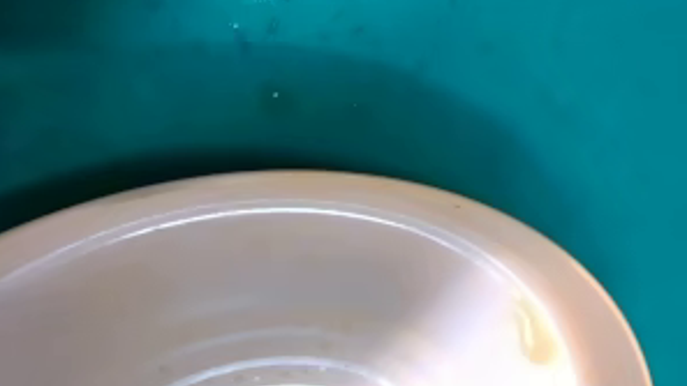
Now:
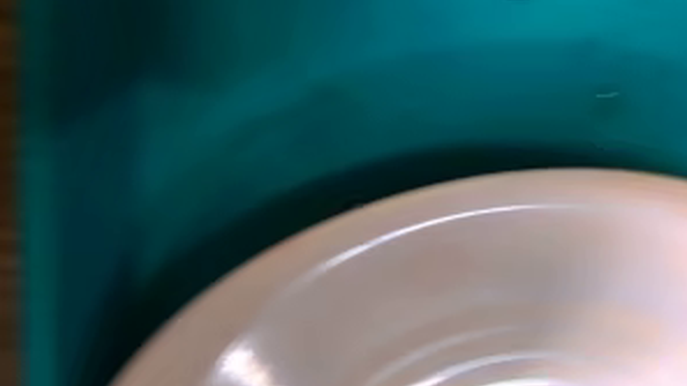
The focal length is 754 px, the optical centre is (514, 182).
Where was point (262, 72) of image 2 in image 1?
out of view
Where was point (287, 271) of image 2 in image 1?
out of view
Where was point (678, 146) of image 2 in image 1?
[362, 136]
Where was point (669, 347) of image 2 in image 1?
[387, 336]
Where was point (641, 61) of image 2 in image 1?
[306, 54]
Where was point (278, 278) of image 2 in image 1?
out of view
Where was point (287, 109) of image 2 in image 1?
out of view
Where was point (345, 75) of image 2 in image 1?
out of view
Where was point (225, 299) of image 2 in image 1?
out of view
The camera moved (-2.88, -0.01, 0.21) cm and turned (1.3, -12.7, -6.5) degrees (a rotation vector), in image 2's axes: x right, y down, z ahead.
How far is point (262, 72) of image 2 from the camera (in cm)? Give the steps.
In image 1: out of view, so can't triangulate
Depth by eye ≈ 13.2 cm
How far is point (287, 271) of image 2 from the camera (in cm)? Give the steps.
In image 1: out of view, so can't triangulate
Depth by eye ≈ 13.6 cm
